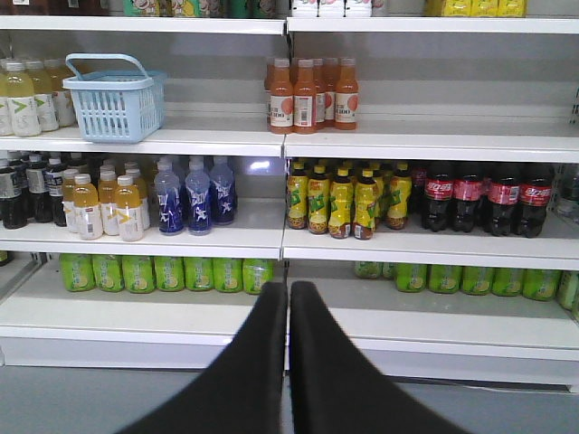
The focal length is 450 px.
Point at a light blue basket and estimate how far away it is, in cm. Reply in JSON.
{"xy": [119, 104], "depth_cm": 108.3}
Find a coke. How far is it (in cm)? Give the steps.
Location: (439, 183)
Opposite edges: (424, 194), (450, 197)
Apparent size = √((450 − 424)² + (197 − 194)²) = 26 px
Actual size ≈ 7.3 cm
Depth = focal length × actual size ÷ apparent size = 450 × 7.3 ÷ 26 = 126.3 cm
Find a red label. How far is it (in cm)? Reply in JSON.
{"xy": [536, 196], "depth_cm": 125.7}
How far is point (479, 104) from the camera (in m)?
1.402
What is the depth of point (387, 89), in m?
1.409
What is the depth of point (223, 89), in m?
1.442
